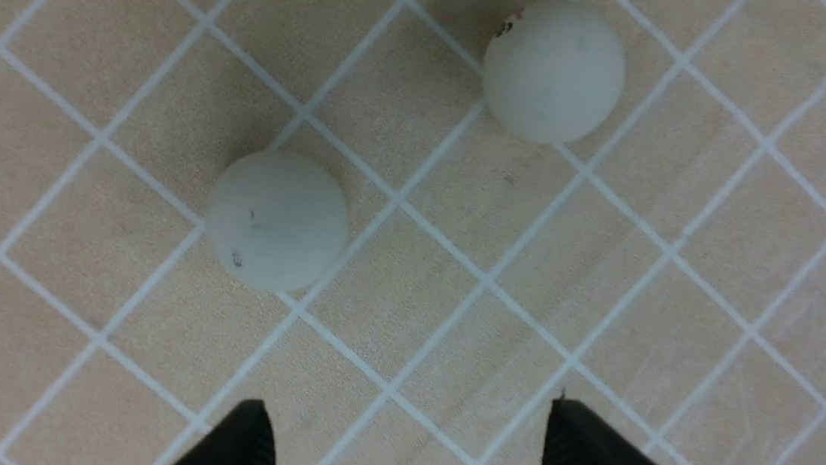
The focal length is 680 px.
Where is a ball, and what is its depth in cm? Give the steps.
Location: (555, 50)
Opposite edges: (483, 71), (624, 71)
Apparent size = 624 - 483 = 141 px
Actual size ≈ 4.0 cm
Distance from the camera = focal length × actual size / apparent size = 680 × 4.0 / 141 = 19.3 cm
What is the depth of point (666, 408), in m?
0.234
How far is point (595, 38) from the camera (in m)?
0.191
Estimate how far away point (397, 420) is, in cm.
22.6
